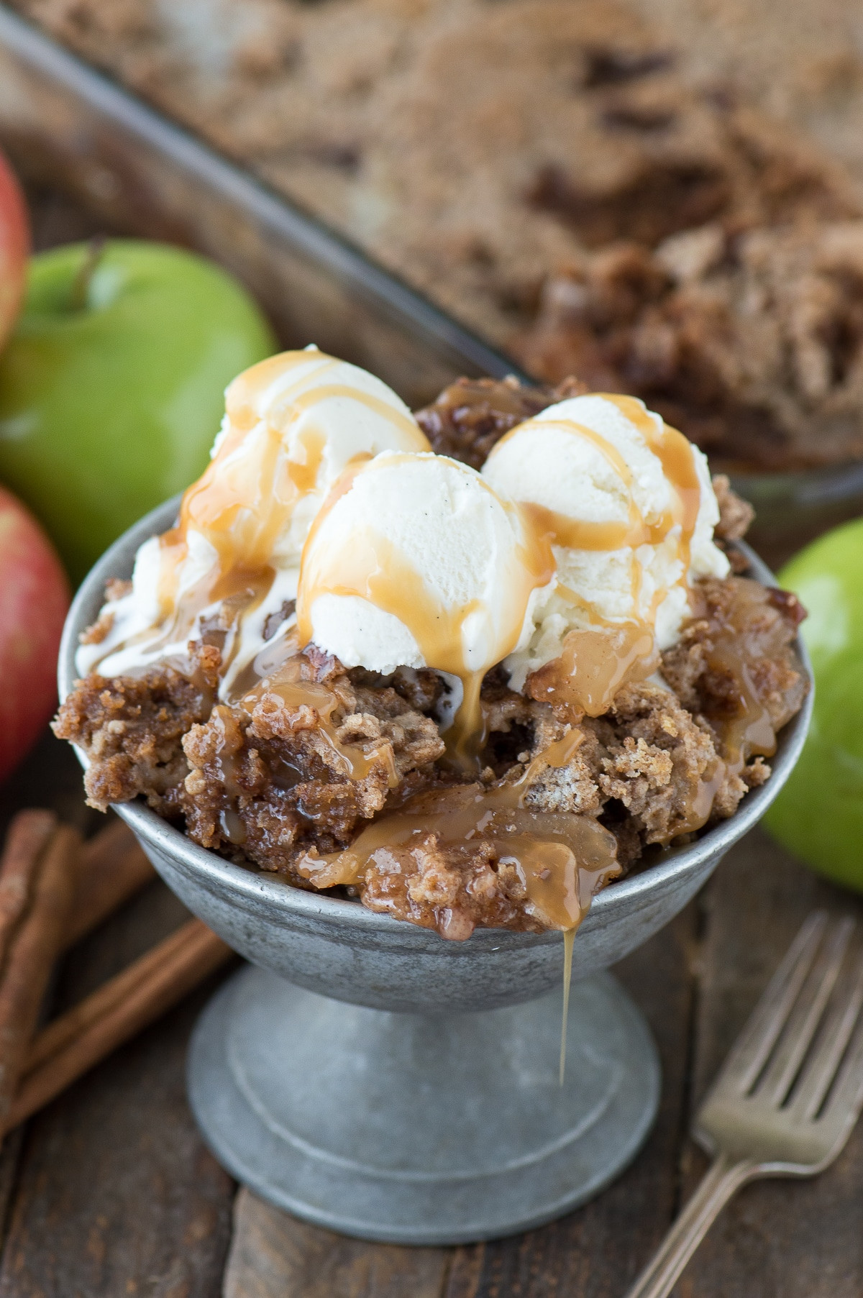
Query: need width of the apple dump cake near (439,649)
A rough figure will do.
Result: About 9 cm.
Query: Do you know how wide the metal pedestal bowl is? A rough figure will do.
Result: About 11 cm.
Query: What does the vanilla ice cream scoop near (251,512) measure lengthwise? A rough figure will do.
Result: About 5 cm.
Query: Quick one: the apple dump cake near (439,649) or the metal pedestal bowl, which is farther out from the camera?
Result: The metal pedestal bowl.
